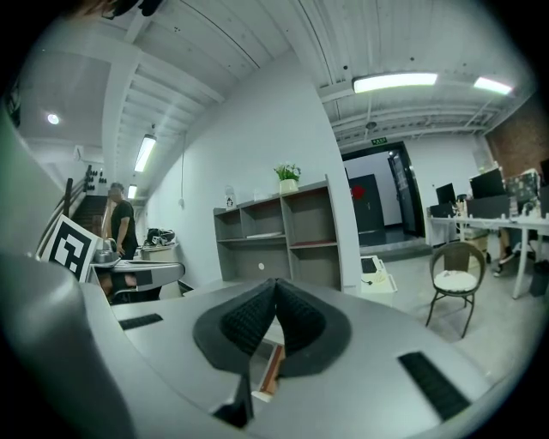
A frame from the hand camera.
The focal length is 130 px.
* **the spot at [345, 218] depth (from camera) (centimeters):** 61.6
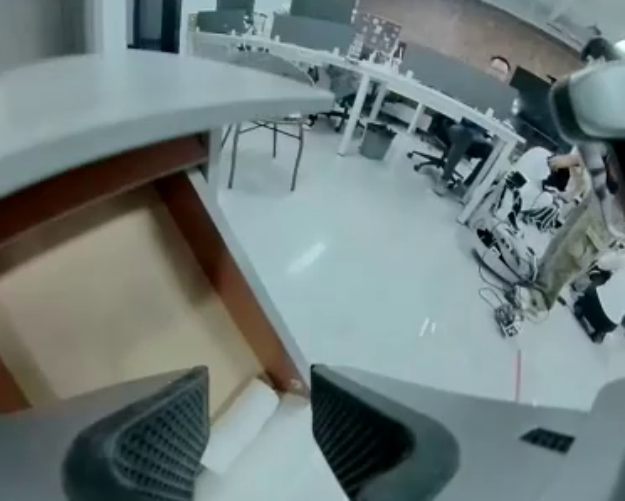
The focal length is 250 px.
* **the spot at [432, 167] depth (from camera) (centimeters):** 249.1
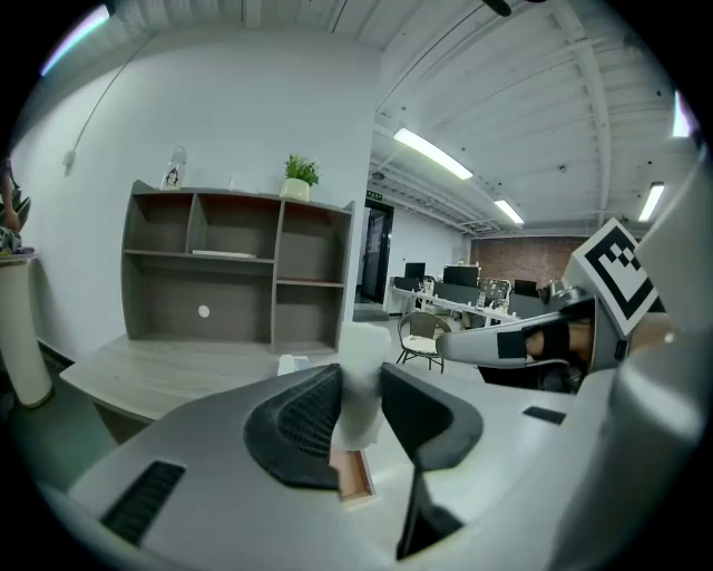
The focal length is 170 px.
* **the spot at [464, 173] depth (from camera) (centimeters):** 153.6
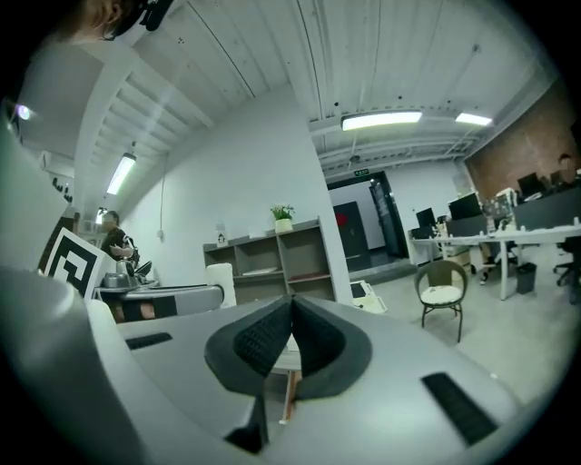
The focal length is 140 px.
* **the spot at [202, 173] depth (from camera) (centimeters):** 114.5
